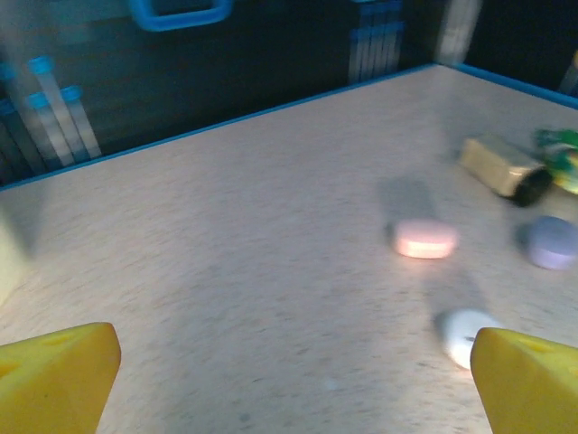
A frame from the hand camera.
Of the spot at (103, 419) and the tan box at pixel (501, 167), the one sitting further away is the tan box at pixel (501, 167).
By my estimate, the spot at (51, 204) is 0.419 m from the camera.
Of the spot at (371, 284) and the spot at (287, 59), the more distant from the viewpoint is the spot at (287, 59).
The distance between the lens and the spot at (540, 358) is 0.070 m.
From where the picture was taken, the spot at (488, 224) is about 0.383 m away.
The distance between the lens and the spot at (48, 296) is 0.317 m.
